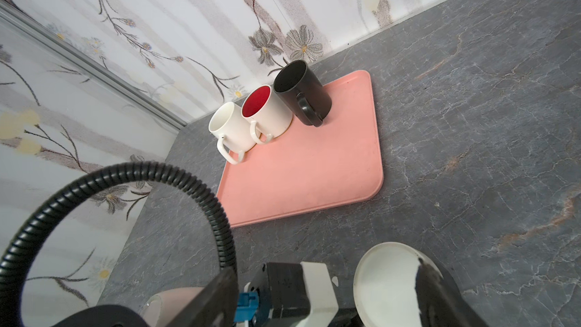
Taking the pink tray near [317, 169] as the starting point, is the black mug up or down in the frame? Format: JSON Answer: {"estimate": "up"}
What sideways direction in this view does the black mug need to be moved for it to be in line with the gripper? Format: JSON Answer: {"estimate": "right"}
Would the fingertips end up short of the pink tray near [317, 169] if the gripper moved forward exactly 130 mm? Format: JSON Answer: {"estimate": true}
